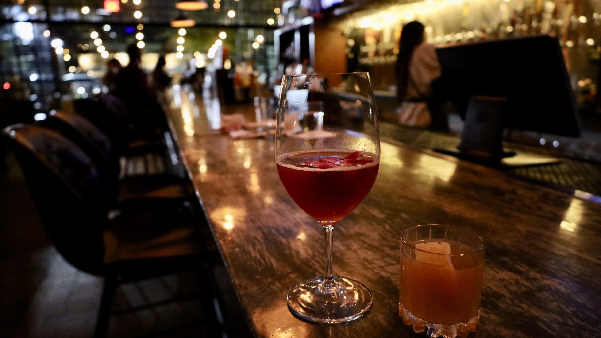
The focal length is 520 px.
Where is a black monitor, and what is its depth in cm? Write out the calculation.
Pixel: (508, 92)
Endpoints: (446, 91), (573, 93)
Apparent size = sqrt((573 - 446)^2 + (93 - 91)^2) = 127 px
Physical size ≈ 35.6 cm
Depth = focal length * physical size / apparent size = 520 * 35.6 / 127 = 145.8 cm
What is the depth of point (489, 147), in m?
1.496
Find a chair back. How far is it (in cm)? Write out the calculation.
Pixel: (63, 193)
Endpoints: (31, 126), (101, 272)
Apparent size = sqrt((101 - 31)^2 + (272 - 126)^2) = 162 px
Physical size ≈ 43.8 cm
Depth = focal length * physical size / apparent size = 520 * 43.8 / 162 = 140.6 cm
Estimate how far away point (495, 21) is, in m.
3.535
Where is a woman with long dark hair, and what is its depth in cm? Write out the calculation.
Pixel: (418, 80)
Endpoints: (411, 22), (424, 127)
Apparent size = sqrt((424 - 411)^2 + (127 - 22)^2) = 106 px
Physical size ≈ 62.3 cm
Depth = focal length * physical size / apparent size = 520 * 62.3 / 106 = 305.6 cm
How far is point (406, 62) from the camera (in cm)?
317.8
